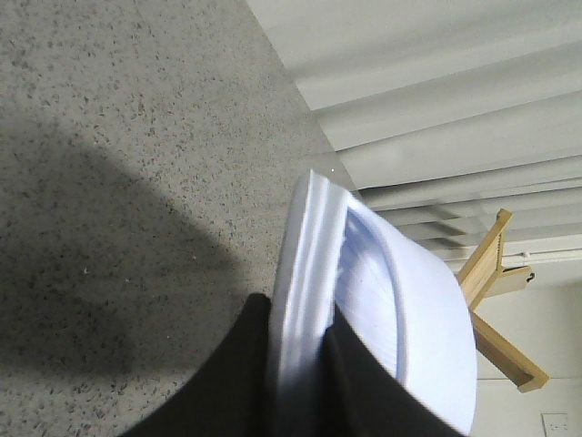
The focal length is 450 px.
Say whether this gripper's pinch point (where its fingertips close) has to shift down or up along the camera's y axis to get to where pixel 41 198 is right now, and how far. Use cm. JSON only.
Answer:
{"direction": "up", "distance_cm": 3.4}

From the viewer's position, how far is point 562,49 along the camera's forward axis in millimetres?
570

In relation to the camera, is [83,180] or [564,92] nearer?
[83,180]

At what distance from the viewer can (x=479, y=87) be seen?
0.62 m

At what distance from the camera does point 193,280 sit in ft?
0.97

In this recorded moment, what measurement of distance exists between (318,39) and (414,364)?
0.46 m

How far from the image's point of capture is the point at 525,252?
1281 millimetres

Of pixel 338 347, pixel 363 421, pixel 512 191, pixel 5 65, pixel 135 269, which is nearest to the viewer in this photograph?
pixel 363 421

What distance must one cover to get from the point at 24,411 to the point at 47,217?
0.08 metres

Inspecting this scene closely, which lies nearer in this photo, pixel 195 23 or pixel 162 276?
pixel 162 276

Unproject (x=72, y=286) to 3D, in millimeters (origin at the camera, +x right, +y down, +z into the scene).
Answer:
(-99, 39, 204)

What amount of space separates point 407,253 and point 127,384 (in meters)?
0.16

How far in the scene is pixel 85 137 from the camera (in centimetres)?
22.4

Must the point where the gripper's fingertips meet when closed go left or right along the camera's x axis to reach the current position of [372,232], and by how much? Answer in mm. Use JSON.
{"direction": "right", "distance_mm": 29}

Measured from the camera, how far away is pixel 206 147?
0.34 m

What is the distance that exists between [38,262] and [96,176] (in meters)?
0.05

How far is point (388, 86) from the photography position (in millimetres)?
585

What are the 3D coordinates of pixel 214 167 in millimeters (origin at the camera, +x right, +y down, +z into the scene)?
(-59, -25, 343)

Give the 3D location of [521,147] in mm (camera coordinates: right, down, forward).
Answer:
(376, -87, 738)

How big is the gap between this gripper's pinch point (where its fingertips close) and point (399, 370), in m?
0.06

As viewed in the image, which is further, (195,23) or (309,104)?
(309,104)

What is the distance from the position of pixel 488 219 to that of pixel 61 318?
1048 mm

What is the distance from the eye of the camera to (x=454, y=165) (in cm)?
78.9

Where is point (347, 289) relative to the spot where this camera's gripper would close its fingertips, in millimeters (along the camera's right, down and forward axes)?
(22, 1, 57)

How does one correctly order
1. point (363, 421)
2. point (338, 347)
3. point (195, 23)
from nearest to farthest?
point (363, 421) < point (338, 347) < point (195, 23)

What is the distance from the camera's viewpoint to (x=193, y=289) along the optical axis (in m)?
0.29

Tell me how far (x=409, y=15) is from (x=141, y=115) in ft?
1.22
